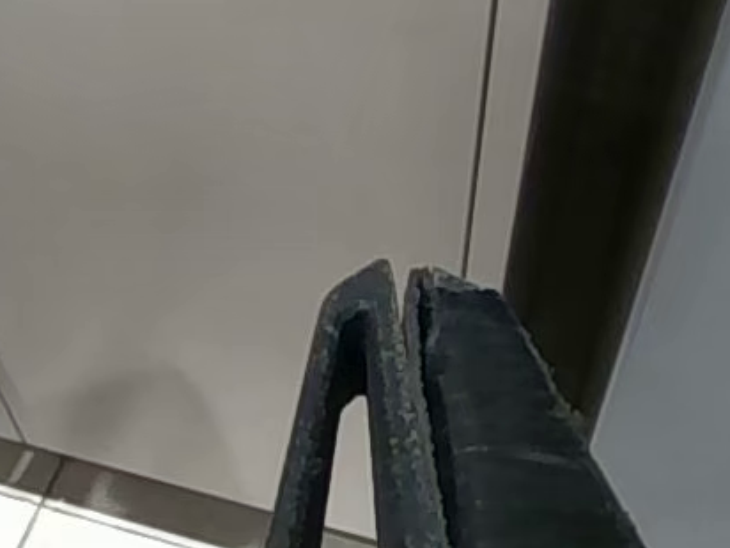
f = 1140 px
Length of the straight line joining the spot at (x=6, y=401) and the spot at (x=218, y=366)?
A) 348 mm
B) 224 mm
B) 224 mm
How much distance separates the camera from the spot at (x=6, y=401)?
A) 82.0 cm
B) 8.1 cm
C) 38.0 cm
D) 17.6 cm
A) 82.0 cm
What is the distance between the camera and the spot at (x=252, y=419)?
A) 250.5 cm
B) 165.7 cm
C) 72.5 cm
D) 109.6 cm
C) 72.5 cm
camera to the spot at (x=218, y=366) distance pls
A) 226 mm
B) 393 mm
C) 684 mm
C) 684 mm
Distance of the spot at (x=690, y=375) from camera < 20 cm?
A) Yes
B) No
B) No
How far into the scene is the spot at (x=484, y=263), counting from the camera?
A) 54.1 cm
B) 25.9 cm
A) 54.1 cm
